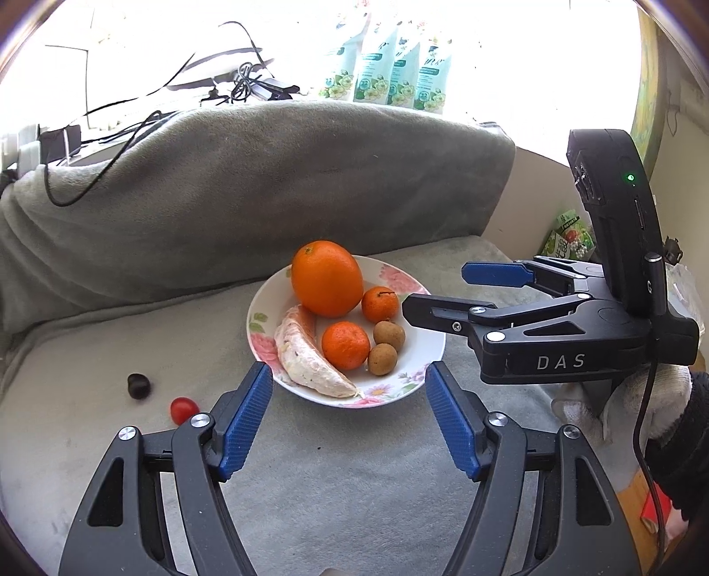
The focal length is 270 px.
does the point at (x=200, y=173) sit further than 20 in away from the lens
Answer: No.
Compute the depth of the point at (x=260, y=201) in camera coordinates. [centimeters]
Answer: 24 cm.
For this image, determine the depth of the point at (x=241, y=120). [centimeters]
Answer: 19 cm.
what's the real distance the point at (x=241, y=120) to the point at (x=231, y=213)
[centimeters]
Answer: 9 cm.
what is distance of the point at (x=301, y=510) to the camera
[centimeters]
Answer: 14 cm.
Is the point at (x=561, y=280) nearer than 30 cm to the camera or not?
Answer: Yes.
